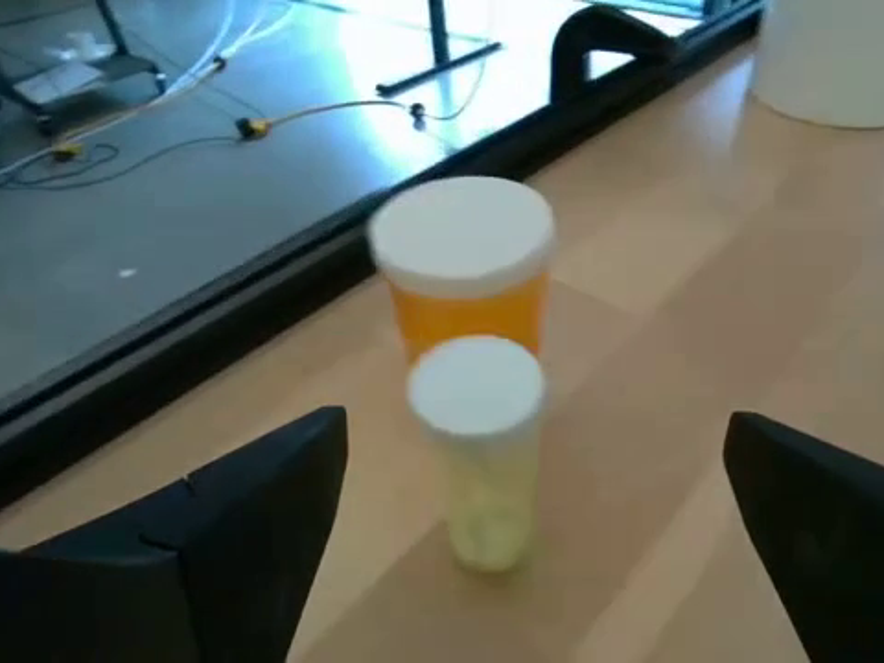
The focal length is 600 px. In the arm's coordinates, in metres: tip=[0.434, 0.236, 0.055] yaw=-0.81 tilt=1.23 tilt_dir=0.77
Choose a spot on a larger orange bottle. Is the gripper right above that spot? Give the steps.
Larger orange bottle: at (465, 267)
Where the gripper would land: (538, 450)
Gap right in the picture ~ -0.015 m
Gap up in the picture ~ 0.044 m
Picture right, in the arm's axes = (cos(yaw), sin(yaw)) = (cos(-0.81), sin(-0.81)) = (0.689, -0.724)
Picture up, in the arm's axes = (-sin(yaw), cos(yaw)) = (0.724, 0.689)
Move = gap right * picture right + gap up * picture up = -0.015 * (0.689, -0.724) + 0.044 * (0.724, 0.689) = (0.022, 0.041) m
Goal = tip + move = (0.434, 0.236) + (0.022, 0.041) = (0.456, 0.277) m
Distance to move = sqrt(0.022**2 + 0.041**2) = 0.047 m
Lined up (within 0.02 m)? 0.047 >= 0.02, so no
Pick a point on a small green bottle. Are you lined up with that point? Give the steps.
Small green bottle: at (479, 452)
Where the gripper would land: (538, 450)
Gap right in the picture ~ -0.011 m
Gap up in the picture ~ 0.000 m
Picture right, in the arm's axes = (cos(yaw), sin(yaw)) = (cos(-0.81), sin(-0.81)) = (0.689, -0.724)
Picture up, in the arm's axes = (-sin(yaw), cos(yaw)) = (0.724, 0.689)
Move = gap right * picture right + gap up * picture up = -0.011 * (0.689, -0.724) + 0.000 * (0.724, 0.689) = (-0.008, 0.008) m
Goal = tip + move = (0.434, 0.236) + (-0.008, 0.008) = (0.426, 0.244) m
Distance to move = sqrt((-0.008)**2 + 0.008**2) = 0.011 m
Lined up (within 0.02 m)? 0.011 < 0.02, so yes
